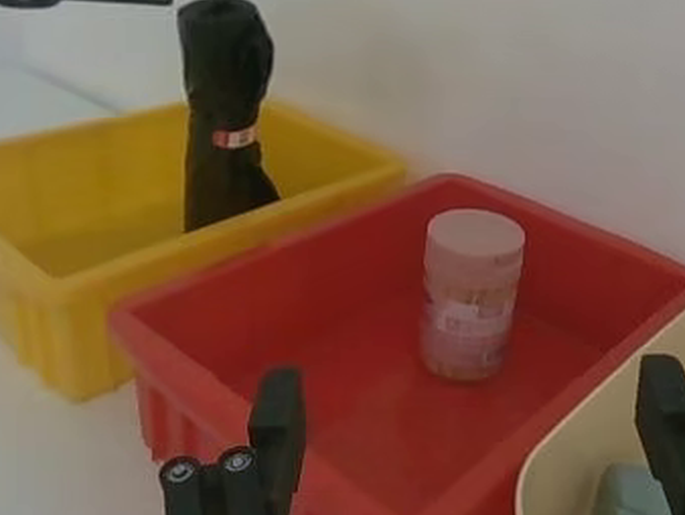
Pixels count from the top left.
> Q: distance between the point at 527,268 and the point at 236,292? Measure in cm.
Approximately 17cm
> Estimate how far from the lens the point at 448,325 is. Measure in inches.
Approximately 16in
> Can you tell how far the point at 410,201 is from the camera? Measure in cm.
Approximately 48cm
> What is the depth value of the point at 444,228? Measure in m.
Approximately 0.40m
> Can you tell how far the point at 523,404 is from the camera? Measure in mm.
Approximately 407mm
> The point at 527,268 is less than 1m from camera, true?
Yes
